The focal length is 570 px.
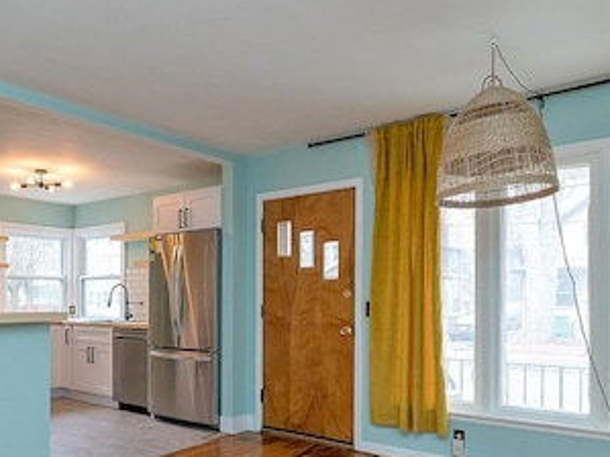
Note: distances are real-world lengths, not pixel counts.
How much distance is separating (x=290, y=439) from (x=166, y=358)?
144 centimetres

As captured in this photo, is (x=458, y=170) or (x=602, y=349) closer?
(x=458, y=170)

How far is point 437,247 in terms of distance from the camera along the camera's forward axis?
13.1ft

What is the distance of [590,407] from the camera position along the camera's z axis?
11.7 feet

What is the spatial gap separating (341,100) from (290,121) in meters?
0.50

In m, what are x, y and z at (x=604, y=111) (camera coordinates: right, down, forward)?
(1.67, -0.64, 3.72)

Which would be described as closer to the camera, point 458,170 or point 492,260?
point 458,170

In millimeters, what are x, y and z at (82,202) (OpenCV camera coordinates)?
(-2916, -330, 7108)

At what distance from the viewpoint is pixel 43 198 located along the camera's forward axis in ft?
22.2

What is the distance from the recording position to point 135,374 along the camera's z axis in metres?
5.53

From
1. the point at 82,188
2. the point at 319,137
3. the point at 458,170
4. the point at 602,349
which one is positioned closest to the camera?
the point at 458,170

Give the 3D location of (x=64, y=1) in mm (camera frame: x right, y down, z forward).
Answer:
(-1021, -948, 2368)

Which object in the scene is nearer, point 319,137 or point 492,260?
point 492,260

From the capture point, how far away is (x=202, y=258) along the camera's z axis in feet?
16.5

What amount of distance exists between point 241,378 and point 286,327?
636 mm

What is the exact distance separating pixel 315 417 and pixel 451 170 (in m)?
2.62

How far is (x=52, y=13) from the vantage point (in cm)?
245

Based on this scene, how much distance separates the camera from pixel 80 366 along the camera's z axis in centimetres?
614

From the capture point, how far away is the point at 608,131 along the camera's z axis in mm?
3690

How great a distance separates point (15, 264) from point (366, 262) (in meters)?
4.53

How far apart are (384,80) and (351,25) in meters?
0.77

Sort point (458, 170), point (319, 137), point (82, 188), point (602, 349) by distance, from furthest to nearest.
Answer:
point (82, 188) > point (319, 137) > point (602, 349) > point (458, 170)

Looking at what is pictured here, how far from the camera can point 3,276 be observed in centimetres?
631
